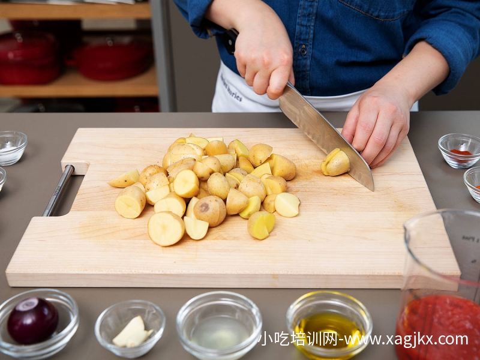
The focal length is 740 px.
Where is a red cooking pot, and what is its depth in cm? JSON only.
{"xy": [113, 58], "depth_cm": 212.0}
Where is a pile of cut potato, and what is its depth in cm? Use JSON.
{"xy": [209, 189], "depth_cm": 112.7}
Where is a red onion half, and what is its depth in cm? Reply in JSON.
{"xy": [32, 321], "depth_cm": 91.8}
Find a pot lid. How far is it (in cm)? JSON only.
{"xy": [113, 51], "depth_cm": 212.7}
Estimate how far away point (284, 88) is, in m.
1.249
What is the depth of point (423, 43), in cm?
132.7
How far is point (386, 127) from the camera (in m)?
1.199
